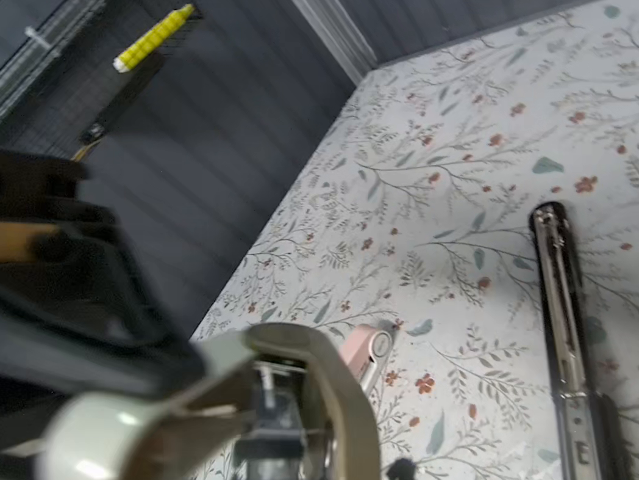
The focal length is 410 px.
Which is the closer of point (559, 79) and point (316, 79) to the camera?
point (559, 79)

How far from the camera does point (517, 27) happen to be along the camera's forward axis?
52.1cm

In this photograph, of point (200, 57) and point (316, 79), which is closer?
point (200, 57)

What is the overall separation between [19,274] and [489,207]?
14.20 inches

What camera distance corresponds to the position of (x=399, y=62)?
724 millimetres

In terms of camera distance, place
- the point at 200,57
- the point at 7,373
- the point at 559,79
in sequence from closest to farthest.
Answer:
the point at 7,373 → the point at 559,79 → the point at 200,57

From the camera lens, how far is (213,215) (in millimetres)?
736

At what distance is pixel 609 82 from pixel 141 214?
0.64 meters

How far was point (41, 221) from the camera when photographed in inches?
5.00

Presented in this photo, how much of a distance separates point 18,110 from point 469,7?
63.0cm

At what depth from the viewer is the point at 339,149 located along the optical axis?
69.1 centimetres

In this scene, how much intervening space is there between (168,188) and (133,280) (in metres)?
0.62

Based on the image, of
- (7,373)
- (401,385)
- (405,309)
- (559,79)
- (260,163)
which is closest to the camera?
(7,373)

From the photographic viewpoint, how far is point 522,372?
0.27m

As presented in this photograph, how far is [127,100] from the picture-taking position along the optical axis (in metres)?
0.52

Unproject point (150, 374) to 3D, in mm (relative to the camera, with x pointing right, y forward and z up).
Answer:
(-32, 81, -25)

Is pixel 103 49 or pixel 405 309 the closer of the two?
pixel 405 309

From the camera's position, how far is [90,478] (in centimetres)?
7.3

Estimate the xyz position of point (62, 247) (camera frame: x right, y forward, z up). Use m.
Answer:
(-0.073, 0.126, -0.003)

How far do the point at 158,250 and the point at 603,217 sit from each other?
0.62 m

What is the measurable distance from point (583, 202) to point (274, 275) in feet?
1.34

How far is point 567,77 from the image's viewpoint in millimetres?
403

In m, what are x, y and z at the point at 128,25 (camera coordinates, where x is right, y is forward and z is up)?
(-0.265, 0.627, 0.281)
